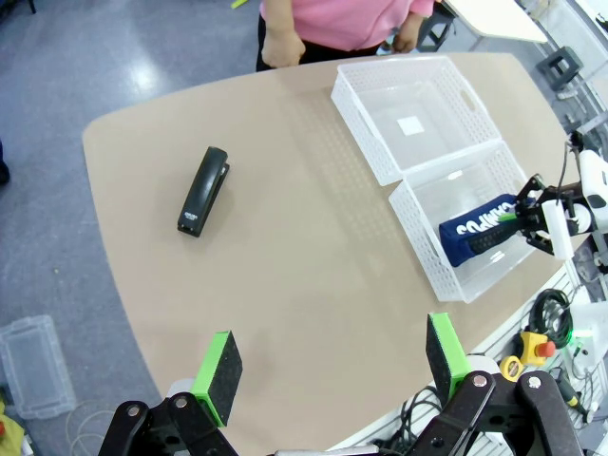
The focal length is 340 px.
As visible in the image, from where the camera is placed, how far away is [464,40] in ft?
7.240

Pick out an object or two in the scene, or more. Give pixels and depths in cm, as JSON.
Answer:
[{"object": "stapler", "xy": [203, 190], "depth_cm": 43.1}, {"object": "yellow stop button", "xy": [532, 351], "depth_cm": 64.9}, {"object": "pouch", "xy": [476, 228], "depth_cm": 49.7}]

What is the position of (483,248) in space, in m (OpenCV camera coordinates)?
(0.277, 0.024, 0.488)

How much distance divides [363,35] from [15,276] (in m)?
1.562

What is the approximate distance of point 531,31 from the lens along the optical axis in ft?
3.333

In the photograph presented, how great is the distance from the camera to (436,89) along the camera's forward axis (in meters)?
0.677

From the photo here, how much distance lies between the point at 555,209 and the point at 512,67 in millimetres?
769

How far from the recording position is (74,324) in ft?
3.656

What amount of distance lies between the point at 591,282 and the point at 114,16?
12.308 feet

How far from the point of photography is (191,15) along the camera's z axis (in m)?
1.727

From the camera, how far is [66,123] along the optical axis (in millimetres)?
1336

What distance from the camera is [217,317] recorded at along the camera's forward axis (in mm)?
438

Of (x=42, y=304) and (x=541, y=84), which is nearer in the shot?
(x=42, y=304)

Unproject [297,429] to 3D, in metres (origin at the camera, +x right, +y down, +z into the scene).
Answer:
(-0.010, 0.269, 0.418)

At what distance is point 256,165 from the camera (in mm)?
516

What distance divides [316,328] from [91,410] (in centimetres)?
116.0

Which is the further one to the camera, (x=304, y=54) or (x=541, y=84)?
(x=541, y=84)

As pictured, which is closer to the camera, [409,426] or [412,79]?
[409,426]
